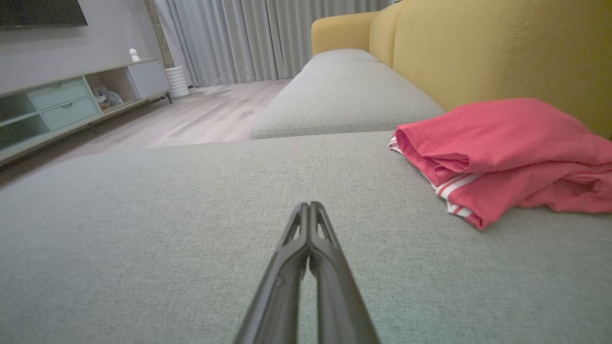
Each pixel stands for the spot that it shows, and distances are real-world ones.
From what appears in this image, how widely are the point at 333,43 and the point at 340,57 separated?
0.855 m

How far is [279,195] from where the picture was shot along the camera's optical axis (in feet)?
0.864

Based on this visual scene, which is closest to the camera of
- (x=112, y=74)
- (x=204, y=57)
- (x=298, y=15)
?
(x=112, y=74)

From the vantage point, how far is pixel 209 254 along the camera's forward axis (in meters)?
0.207

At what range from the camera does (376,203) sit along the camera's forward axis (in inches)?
9.38

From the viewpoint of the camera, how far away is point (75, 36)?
196.2 centimetres

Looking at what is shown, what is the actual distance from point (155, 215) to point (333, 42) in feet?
8.750

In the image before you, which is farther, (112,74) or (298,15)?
(298,15)

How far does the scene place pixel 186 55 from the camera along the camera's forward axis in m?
3.427

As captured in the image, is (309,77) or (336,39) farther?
(336,39)

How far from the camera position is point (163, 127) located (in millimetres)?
1928

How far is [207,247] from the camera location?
0.702 ft

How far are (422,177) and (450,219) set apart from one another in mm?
70

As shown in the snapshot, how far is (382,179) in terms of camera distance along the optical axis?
27.2 centimetres

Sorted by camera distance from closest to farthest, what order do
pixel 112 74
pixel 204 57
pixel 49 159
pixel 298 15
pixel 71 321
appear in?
pixel 71 321
pixel 49 159
pixel 112 74
pixel 298 15
pixel 204 57

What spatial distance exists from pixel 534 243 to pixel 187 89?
360.4 cm

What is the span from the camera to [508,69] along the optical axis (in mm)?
451

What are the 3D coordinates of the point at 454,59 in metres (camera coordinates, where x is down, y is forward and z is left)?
(-0.353, 0.614, -0.396)

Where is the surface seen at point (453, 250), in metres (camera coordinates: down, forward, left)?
(0.048, 0.187, -0.118)

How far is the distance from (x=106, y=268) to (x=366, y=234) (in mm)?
237

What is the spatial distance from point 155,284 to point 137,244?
0.060 m

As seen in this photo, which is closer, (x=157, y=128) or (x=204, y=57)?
(x=157, y=128)

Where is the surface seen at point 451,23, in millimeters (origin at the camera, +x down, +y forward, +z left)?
(-465, 632, -402)
